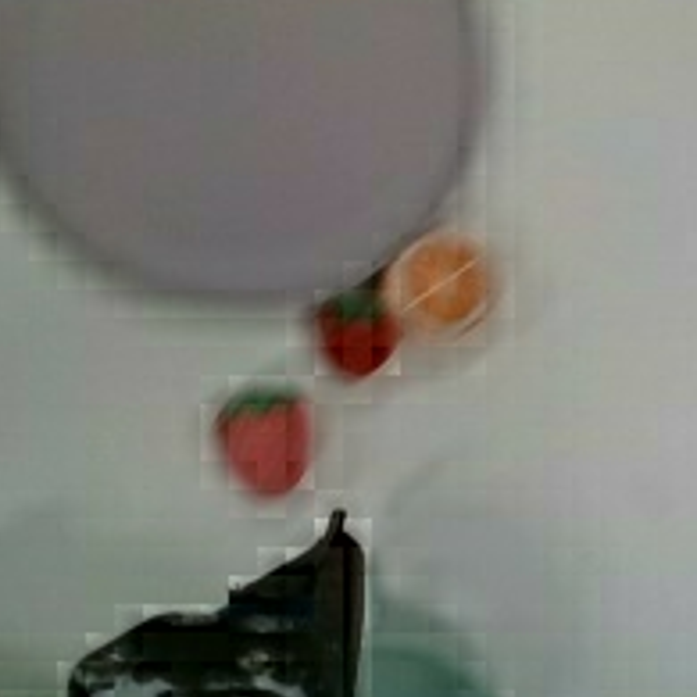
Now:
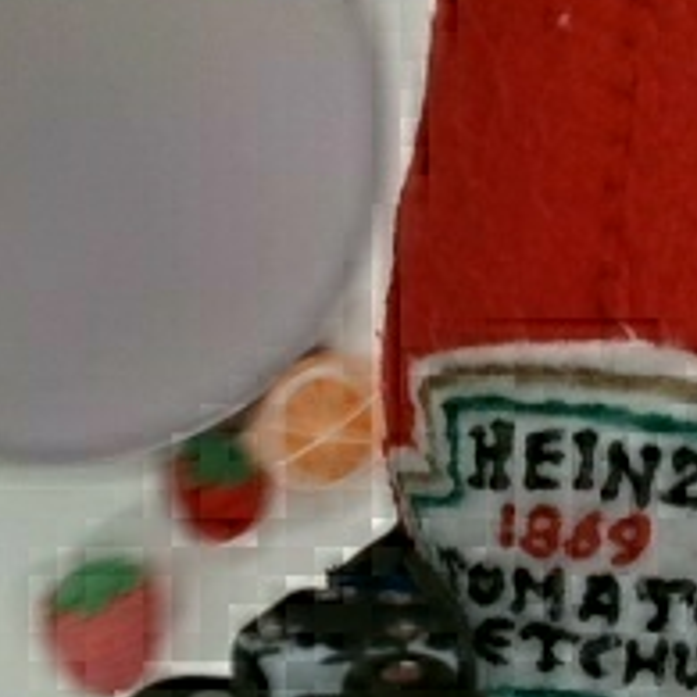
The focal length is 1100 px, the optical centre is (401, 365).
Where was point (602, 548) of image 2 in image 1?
out of view
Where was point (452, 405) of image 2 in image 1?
moved
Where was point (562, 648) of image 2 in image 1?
out of view
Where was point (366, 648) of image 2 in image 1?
on the gripper
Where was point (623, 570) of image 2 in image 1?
out of view
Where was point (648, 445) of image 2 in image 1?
out of view
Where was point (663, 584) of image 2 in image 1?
out of view
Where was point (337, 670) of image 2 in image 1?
on the gripper
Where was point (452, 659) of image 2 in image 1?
on the gripper
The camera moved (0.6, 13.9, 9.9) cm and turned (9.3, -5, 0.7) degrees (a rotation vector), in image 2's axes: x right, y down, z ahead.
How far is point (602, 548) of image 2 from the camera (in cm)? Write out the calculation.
In image 1: out of view, so can't triangulate
Estimated depth ~ 13.0 cm
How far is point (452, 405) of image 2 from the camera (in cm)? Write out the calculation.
In image 1: it moved, so can't triangulate
Estimated depth ~ 13.3 cm
